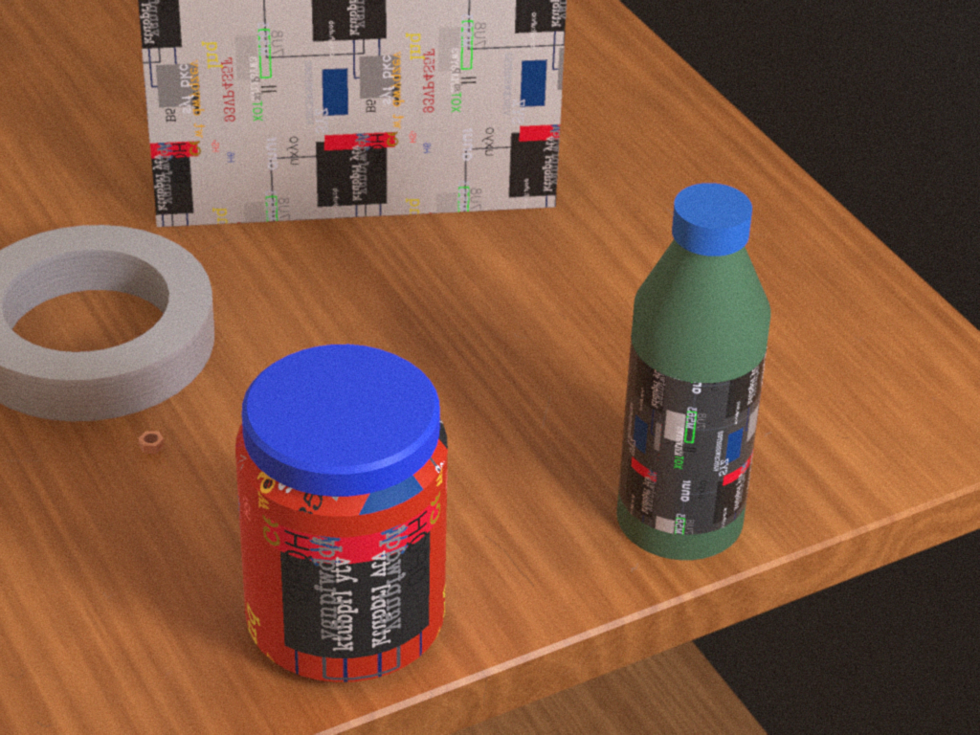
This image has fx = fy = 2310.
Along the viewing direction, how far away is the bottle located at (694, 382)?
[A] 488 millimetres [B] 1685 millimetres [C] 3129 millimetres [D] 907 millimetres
[D] 907 millimetres
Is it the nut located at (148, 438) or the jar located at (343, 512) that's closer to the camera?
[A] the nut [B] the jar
[B] the jar
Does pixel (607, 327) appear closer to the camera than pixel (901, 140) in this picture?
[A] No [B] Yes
[B] Yes
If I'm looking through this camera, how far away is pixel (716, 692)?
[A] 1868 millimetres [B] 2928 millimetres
[A] 1868 millimetres
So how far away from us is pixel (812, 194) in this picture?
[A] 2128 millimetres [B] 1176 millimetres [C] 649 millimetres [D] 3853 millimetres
[B] 1176 millimetres
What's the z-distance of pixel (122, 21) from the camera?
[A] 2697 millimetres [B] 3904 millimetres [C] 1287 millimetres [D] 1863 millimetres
[C] 1287 millimetres
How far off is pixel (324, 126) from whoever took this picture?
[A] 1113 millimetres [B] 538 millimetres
[A] 1113 millimetres
